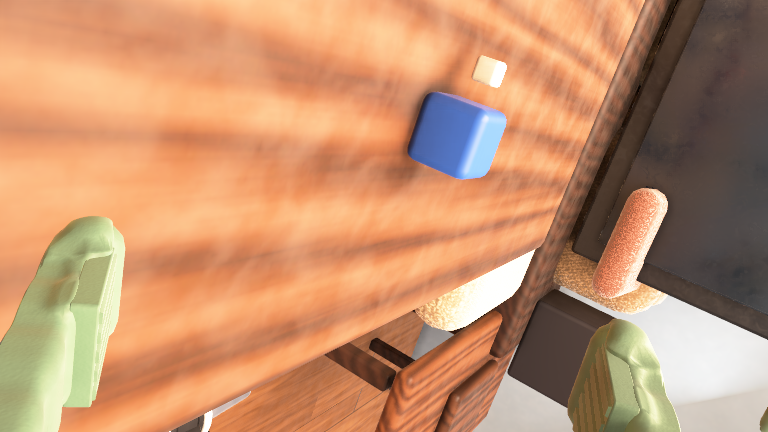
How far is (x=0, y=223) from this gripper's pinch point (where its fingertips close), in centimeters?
12.9

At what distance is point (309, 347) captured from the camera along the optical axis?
44.6 cm

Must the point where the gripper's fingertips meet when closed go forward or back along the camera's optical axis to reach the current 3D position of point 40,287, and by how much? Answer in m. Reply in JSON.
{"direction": "back", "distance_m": 0.041}

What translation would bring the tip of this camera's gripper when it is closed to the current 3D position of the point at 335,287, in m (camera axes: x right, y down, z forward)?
(-0.027, 0.021, 0.267)

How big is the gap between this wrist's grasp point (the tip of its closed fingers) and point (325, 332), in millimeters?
291

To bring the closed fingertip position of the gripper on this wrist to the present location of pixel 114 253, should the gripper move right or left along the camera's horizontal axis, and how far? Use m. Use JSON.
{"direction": "left", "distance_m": 0.059}

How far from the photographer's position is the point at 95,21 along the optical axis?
0.688ft

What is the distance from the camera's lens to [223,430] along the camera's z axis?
6.549 ft

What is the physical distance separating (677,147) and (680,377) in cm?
127.7

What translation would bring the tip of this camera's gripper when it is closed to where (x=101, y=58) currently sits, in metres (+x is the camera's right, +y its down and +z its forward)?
(-0.090, -0.083, 0.043)

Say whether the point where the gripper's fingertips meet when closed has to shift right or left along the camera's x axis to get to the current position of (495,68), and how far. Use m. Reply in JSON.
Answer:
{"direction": "right", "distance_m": 0.084}

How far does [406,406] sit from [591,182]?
1017 mm

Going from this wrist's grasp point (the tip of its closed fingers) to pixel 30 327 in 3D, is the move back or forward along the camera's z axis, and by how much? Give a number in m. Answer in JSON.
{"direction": "back", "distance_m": 0.053}

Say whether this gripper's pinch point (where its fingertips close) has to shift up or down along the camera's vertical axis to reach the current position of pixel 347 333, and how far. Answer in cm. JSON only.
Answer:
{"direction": "down", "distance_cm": 6.2}

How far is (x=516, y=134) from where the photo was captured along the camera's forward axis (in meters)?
0.645

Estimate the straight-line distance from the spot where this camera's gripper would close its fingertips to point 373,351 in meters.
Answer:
2.628

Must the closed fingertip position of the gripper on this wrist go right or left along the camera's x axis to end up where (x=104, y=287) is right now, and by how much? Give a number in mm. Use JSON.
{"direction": "left", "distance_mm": 53}

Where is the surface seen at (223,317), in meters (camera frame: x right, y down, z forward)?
(-0.087, 0.055, 0.342)

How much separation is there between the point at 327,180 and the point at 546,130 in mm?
431

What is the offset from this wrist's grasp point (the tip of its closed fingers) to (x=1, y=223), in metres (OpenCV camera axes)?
(-0.120, -0.026, 0.037)
